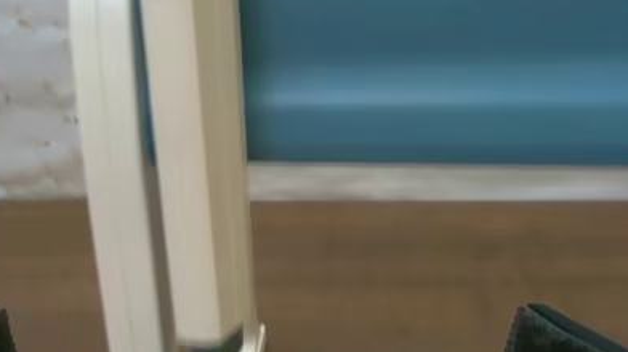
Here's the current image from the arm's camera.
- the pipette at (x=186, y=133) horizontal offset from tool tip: 0.023 m left
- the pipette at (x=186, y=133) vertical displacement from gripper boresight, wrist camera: 0.006 m up
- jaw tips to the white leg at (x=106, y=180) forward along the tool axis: 0.077 m
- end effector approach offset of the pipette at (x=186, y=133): 0.063 m
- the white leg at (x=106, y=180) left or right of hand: left
